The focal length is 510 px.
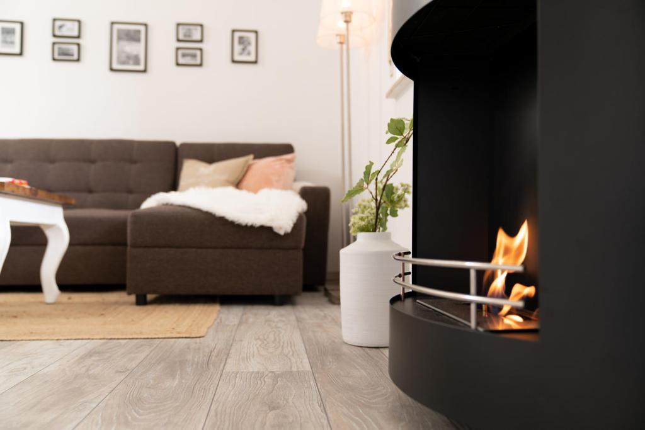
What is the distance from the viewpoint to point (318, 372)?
4.19ft

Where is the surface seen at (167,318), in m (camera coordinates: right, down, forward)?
(-0.63, 0.42, 2.07)

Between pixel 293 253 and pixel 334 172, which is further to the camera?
pixel 334 172

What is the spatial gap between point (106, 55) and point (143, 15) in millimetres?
405

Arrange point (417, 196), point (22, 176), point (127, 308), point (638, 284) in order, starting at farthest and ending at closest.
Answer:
point (22, 176) > point (127, 308) > point (417, 196) > point (638, 284)

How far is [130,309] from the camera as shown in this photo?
2.34 meters

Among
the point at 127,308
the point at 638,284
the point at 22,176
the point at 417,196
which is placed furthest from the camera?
the point at 22,176

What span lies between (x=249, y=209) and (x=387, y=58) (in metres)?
1.00

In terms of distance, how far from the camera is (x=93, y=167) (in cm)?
344

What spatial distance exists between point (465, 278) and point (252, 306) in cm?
152

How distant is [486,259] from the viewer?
3.79ft

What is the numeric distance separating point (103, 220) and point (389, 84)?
1.78 m

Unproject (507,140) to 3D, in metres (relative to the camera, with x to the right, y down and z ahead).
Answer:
(0.38, -0.16, 1.05)

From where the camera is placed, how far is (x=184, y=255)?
247 cm

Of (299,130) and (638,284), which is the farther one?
(299,130)

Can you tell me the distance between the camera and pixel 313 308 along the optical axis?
2.39m

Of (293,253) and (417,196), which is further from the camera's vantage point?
(293,253)

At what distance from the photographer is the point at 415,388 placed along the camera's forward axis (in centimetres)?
86

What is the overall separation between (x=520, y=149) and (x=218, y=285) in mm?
1802

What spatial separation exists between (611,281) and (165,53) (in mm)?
3683

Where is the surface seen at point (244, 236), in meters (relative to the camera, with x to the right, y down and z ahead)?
(-0.38, 0.10, 2.48)

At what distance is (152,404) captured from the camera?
1.03m

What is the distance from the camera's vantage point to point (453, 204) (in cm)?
112
